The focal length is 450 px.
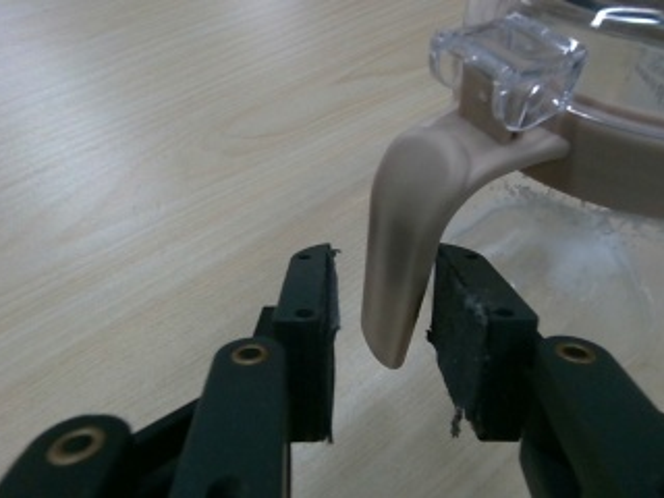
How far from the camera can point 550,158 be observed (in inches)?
3.04

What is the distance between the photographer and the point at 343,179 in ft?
0.659

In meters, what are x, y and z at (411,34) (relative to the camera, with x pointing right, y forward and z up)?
(0.051, 0.282, 0.136)

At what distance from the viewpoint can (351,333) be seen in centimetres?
15.2

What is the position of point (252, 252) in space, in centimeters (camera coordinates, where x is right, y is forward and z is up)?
(-3.1, 17.6, -0.1)

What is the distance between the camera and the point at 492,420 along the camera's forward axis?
7.5 cm

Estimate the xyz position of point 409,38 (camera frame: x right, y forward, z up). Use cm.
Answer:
(4.9, 27.8, 13.2)

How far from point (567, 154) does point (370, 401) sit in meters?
0.092

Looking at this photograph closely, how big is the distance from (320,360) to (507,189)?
0.147 metres

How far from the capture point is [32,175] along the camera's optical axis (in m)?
0.211

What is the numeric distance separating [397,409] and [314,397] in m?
0.067

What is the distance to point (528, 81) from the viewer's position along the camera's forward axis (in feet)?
0.224

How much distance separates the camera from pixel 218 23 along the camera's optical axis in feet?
0.996

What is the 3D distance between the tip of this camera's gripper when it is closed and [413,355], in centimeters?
4.6

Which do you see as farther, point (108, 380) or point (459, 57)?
point (108, 380)

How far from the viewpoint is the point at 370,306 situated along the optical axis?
0.088m

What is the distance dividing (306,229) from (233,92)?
0.366 ft

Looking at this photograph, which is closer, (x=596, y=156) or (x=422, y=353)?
(x=596, y=156)

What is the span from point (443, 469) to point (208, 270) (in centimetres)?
10.6

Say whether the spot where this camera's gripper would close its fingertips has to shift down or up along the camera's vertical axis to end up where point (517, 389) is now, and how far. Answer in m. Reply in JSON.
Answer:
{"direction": "down", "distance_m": 0.017}

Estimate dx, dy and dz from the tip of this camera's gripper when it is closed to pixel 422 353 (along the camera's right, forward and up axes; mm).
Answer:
(15, 34, -28)

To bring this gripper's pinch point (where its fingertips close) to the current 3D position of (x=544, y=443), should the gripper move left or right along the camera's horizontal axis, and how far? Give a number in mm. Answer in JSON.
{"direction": "right", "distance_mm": 18}

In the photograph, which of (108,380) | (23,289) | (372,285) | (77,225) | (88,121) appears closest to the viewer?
(372,285)

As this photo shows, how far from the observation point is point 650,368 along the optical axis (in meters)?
0.139

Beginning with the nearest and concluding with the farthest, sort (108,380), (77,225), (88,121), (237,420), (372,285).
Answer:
(237,420)
(372,285)
(108,380)
(77,225)
(88,121)

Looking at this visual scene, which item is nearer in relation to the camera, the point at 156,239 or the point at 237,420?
the point at 237,420

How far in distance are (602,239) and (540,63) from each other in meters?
0.128
